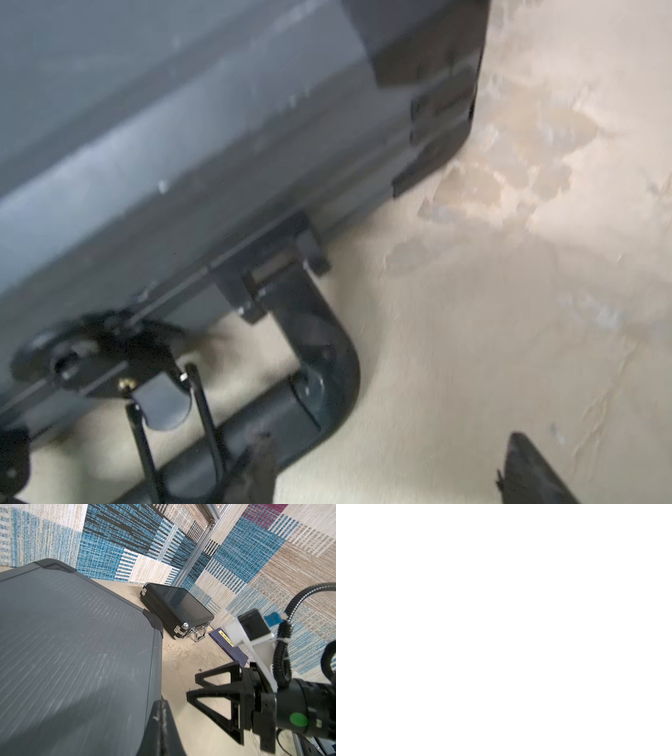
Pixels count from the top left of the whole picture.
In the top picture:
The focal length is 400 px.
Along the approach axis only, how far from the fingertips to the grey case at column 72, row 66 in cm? The axial distance from the jaws to the grey case at column 72, row 66 is 4.3 centimeters.
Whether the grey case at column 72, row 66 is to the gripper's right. No.
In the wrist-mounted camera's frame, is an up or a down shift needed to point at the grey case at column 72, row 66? To point right at the grey case at column 72, row 66, the image-frame shift for the gripper is up.
